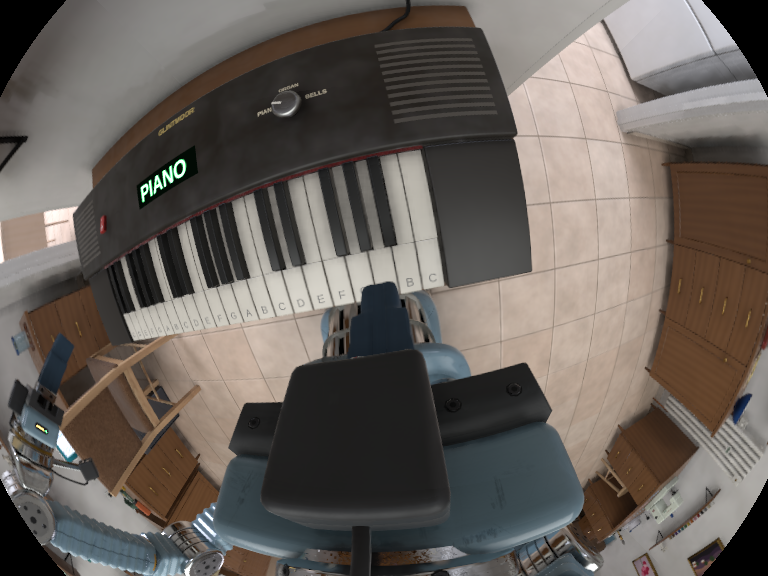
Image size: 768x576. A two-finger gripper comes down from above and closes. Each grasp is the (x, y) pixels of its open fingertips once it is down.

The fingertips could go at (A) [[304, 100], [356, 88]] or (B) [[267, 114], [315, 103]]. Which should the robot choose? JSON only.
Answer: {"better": "B", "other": "finger_hits_object"}

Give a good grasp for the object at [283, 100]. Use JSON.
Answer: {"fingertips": [[272, 127], [311, 91]]}

